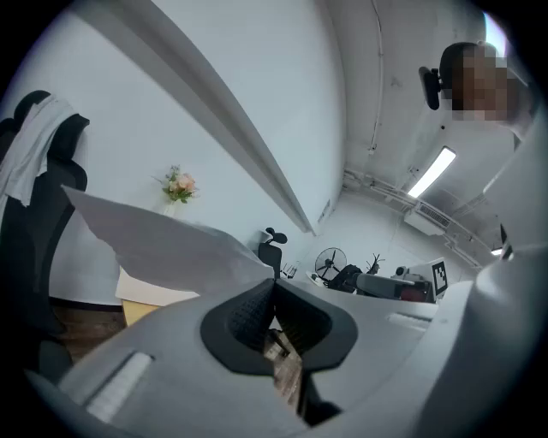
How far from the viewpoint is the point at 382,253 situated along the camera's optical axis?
2.690 metres

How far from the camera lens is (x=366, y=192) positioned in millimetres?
3301

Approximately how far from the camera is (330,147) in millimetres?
1589

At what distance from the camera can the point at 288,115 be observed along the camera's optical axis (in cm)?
76.2

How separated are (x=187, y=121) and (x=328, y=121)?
4.808ft

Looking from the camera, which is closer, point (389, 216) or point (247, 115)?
point (247, 115)

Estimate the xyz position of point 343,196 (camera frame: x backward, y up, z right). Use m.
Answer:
(-3.668, 0.650, 2.156)

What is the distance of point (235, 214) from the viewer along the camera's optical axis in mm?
1033

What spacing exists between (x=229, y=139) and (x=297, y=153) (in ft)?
1.945

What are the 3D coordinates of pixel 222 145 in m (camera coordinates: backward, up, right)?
(-0.692, 0.432, -0.309)

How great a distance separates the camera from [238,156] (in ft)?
2.674

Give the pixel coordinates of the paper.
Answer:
[163,243]

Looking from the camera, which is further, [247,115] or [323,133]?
[323,133]

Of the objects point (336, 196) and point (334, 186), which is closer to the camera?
point (334, 186)

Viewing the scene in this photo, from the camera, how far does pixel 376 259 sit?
2378 millimetres

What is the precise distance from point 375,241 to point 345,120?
9.700 feet

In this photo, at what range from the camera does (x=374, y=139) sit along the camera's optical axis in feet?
5.399

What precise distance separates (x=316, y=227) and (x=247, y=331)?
298.6 centimetres
